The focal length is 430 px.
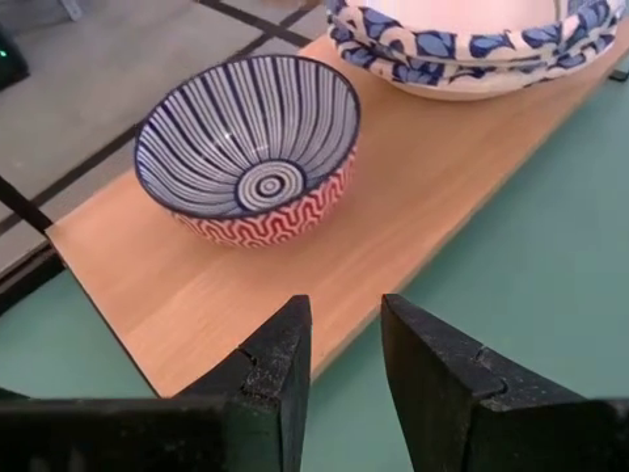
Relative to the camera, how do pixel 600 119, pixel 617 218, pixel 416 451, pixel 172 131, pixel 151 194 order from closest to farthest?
pixel 416 451 < pixel 151 194 < pixel 172 131 < pixel 617 218 < pixel 600 119

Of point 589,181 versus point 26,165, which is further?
point 26,165

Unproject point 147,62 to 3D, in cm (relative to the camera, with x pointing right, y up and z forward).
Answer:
(-87.1, 90.4, 219.1)

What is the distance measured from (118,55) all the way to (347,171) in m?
2.51

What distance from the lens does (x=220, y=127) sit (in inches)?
10.45

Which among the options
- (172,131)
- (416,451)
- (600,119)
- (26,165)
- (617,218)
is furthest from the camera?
(26,165)

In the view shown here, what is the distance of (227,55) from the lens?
210.4cm

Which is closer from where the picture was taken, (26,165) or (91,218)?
(91,218)

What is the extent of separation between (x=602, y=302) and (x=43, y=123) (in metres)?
2.40

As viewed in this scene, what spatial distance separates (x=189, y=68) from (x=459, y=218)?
2.14 m

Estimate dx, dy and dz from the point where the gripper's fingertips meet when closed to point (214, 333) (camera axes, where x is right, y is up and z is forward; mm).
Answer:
(-61, -32, 114)

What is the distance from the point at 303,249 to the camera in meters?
0.24

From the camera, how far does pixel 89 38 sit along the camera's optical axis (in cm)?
243.7

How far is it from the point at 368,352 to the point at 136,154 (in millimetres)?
171

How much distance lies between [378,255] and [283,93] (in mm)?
113

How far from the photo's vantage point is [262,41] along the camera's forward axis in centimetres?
212.2

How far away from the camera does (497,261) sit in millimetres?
274

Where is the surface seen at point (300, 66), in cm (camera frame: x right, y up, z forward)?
(-0.8, 9.8, 24.6)

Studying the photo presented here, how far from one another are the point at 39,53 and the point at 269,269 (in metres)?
2.92

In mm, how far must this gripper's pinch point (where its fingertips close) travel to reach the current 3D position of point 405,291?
170

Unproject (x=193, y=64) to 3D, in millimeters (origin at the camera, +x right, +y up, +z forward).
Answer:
(-605, 853, 2107)

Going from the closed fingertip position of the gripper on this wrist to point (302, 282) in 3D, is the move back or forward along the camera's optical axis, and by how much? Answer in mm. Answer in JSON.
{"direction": "forward", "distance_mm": 124}

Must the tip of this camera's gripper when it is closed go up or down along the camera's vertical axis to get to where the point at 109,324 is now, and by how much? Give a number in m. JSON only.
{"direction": "down", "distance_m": 0.030}

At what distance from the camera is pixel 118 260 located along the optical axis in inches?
10.30

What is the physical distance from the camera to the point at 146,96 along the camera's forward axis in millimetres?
2017

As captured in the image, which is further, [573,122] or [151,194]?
[573,122]

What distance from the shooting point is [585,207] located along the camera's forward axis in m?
0.29
